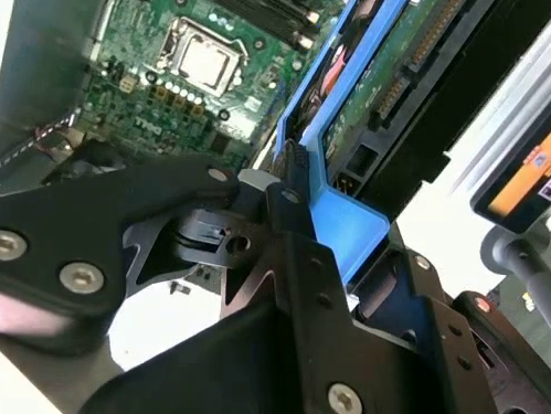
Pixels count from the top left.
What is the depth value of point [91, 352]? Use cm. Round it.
7 cm.
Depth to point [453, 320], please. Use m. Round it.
0.09 m.
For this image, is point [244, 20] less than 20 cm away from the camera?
No.
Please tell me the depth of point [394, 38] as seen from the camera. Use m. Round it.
0.13 m.
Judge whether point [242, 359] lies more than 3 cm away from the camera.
Yes.
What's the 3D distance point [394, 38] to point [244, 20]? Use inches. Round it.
11 in.
